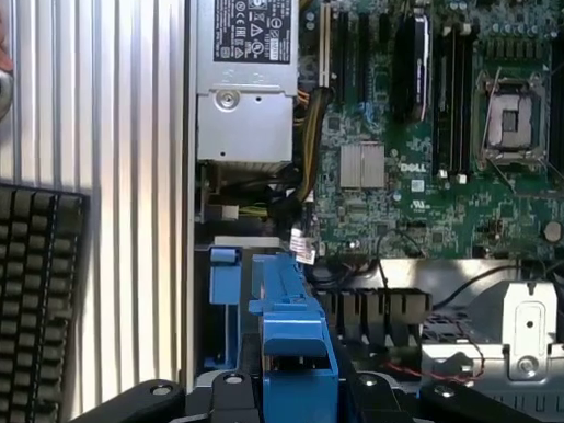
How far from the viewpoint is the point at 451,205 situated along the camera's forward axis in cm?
45.5

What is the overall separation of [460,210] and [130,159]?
0.346 m

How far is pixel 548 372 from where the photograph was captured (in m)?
0.383

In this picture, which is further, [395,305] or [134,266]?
[134,266]

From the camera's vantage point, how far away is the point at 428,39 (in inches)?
14.71

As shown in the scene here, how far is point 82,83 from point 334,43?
261 mm

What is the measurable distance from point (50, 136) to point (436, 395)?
1.464 feet

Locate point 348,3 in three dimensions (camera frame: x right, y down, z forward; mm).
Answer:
(67, -209, 438)

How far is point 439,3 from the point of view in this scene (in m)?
0.445

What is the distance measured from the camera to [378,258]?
1.471ft

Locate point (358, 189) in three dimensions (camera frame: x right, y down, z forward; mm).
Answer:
(76, -22, 438)

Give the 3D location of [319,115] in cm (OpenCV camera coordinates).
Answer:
(3.0, -7.8, 35.4)

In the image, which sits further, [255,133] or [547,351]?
[547,351]

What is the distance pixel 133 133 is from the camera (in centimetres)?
44.1

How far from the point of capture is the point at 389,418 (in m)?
0.091

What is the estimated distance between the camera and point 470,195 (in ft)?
1.498

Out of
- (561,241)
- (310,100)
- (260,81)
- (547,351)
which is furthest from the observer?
(561,241)

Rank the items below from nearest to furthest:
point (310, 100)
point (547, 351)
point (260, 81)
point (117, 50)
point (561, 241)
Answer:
point (260, 81) < point (310, 100) < point (547, 351) < point (117, 50) < point (561, 241)

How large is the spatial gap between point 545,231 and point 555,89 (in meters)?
0.148

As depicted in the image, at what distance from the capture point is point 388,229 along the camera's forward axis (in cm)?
44.8

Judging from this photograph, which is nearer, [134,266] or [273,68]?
[273,68]

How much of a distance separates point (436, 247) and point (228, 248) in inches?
9.87

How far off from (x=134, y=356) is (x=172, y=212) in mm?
160
